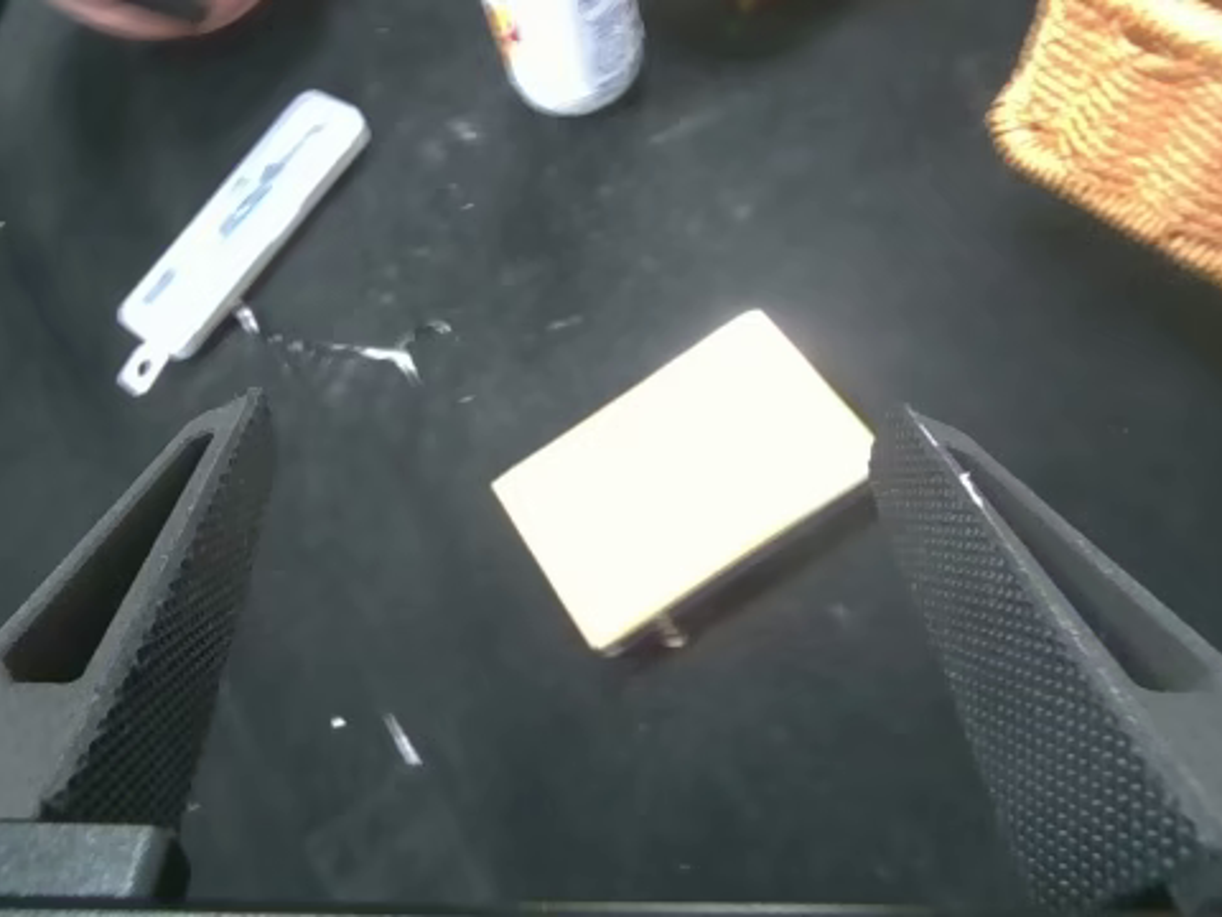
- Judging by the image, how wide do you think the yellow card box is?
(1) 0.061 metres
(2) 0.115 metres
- 1
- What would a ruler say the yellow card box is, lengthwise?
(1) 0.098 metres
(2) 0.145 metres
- 1
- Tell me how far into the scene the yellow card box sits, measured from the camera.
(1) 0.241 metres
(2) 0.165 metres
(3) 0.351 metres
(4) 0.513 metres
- 1
